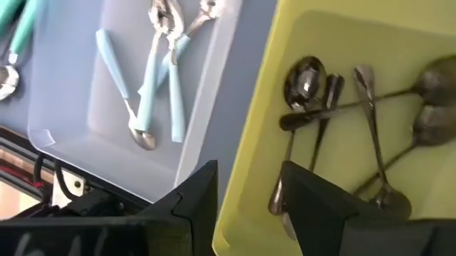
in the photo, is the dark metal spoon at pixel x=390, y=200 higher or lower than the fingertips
lower
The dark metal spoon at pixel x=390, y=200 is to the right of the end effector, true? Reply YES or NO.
YES
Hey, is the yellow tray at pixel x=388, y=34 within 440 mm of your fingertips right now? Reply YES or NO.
YES
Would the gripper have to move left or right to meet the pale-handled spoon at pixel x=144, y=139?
left
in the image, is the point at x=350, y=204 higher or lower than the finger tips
lower
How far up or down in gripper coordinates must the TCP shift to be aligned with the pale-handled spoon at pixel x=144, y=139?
down: 56 mm
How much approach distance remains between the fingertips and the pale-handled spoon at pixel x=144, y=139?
176 mm
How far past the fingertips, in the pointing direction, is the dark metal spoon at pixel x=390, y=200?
91 mm
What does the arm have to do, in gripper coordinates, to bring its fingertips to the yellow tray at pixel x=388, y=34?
right: 131 mm, up: 66 mm and forward: 125 mm
